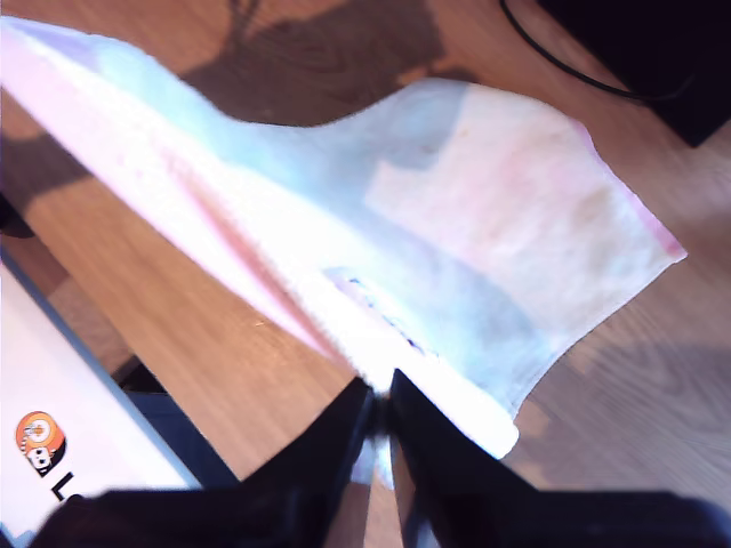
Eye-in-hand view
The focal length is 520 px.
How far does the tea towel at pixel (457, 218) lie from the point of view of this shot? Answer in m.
0.413 m.
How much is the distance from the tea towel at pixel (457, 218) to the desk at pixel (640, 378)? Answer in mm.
183 mm.
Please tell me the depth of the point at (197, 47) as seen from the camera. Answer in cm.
45.9 cm.
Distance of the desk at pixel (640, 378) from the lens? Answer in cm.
39.1 cm.
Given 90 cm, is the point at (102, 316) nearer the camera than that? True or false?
True.
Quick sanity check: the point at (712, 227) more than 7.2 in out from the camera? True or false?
True.
